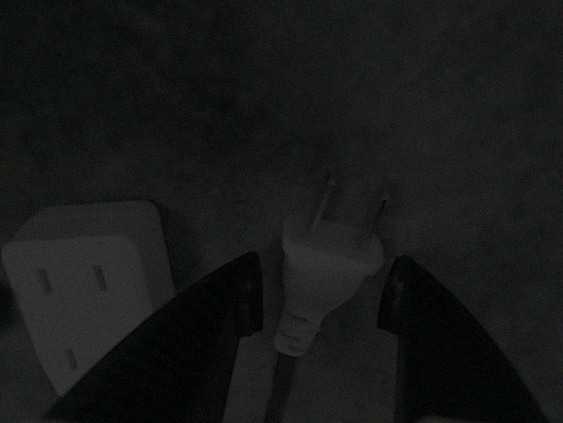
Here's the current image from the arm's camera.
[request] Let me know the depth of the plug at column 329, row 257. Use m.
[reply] Roughly 0.128 m.
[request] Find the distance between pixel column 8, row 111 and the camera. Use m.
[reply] It's roughly 0.122 m from the lens.
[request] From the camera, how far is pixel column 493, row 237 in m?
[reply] About 0.140 m.
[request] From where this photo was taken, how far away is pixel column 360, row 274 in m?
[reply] 0.131 m, roughly.
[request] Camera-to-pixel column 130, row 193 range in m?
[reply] Looks like 0.132 m.
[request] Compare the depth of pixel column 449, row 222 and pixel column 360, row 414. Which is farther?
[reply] Pixel column 360, row 414 is deeper.
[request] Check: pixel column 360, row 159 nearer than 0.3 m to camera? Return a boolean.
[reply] true
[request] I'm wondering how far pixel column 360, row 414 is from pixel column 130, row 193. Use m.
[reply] It's about 0.101 m.
